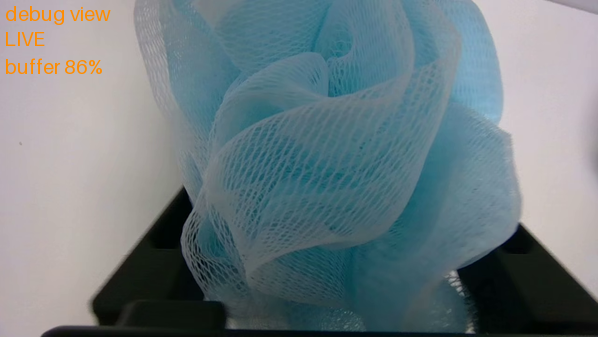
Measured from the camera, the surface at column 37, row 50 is 17.0 cm away.
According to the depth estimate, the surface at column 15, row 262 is 17.5 cm from the camera.
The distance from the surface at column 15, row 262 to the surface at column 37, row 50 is 12.2 cm.
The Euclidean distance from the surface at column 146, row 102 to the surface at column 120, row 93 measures 1.5 cm.
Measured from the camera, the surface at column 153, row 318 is 6.1 cm away.
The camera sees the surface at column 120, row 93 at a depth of 17.2 cm.
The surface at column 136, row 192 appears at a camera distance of 17.5 cm.
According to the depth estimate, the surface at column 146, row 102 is 17.2 cm from the camera.
